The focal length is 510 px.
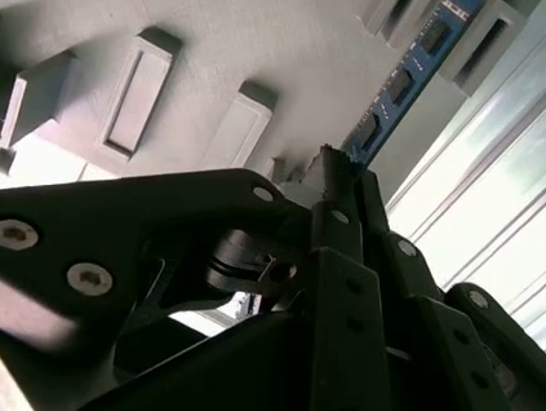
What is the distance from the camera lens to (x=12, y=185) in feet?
0.917

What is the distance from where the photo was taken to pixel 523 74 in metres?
0.221

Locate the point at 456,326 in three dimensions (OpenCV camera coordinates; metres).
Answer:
(0.036, 0.023, 0.096)

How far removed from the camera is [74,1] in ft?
0.725

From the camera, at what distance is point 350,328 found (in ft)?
0.275

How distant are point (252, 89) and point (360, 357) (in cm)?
17.1

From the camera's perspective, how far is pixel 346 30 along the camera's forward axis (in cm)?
21.5

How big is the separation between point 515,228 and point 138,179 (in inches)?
8.65

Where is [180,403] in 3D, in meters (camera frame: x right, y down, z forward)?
(-0.012, 0.026, 0.067)

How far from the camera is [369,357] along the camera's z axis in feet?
0.261

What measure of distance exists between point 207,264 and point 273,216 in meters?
0.018

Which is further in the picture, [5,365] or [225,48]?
[225,48]

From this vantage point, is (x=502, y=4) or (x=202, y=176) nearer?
(x=202, y=176)

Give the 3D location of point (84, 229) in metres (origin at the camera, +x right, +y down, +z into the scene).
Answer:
(-0.030, 0.004, 0.085)

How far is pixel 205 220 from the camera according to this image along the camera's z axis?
103 mm

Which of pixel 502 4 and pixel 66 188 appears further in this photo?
pixel 502 4

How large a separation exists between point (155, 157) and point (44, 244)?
7.02 inches

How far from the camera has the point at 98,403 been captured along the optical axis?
0.064m

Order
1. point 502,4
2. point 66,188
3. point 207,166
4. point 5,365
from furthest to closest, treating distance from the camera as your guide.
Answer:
point 207,166 → point 502,4 → point 66,188 → point 5,365

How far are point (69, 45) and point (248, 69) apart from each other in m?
0.079

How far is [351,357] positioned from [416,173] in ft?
0.610

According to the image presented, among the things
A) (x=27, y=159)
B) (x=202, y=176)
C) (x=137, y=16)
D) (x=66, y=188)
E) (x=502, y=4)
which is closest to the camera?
(x=66, y=188)

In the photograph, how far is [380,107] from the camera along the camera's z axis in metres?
0.160
